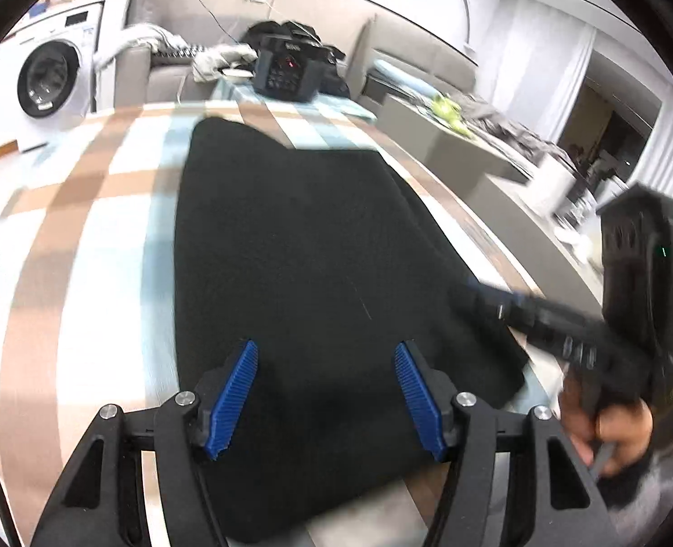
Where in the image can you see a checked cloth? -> <85, 241>
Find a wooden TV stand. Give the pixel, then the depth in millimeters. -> I can't find the wooden TV stand in this picture.
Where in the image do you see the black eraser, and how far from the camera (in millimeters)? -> I can't tell, because I don't see any black eraser.
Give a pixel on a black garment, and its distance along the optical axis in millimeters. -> <315, 277>, 199 mm
